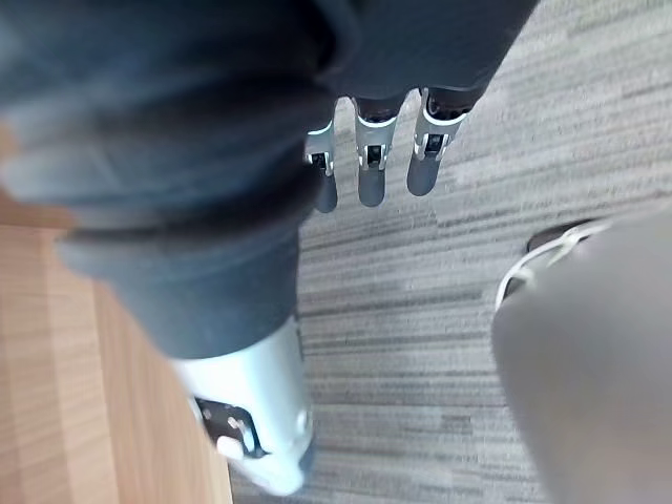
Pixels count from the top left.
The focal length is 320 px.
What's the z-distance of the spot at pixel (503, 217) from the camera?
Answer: around 51.0cm
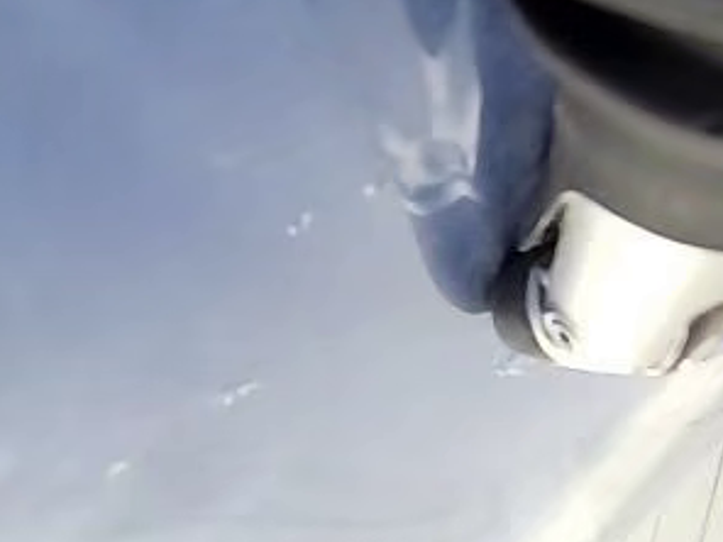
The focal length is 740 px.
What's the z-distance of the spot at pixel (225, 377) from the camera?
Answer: around 11.7cm
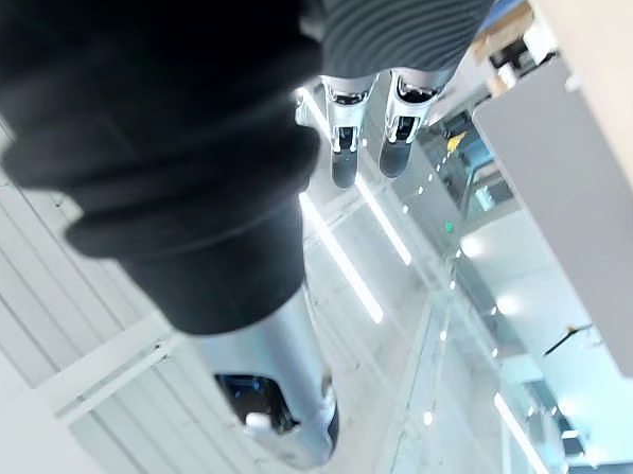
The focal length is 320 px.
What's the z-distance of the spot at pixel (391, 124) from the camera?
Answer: around 17.5cm
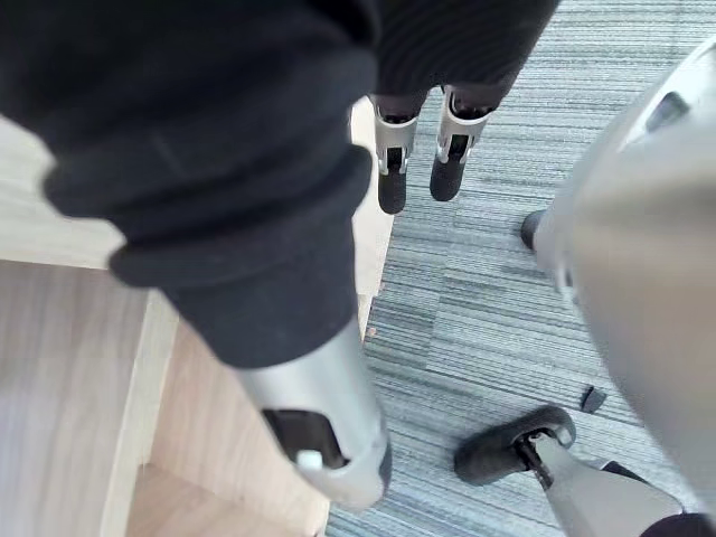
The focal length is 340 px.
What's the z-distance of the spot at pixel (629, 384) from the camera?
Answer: around 14.2cm
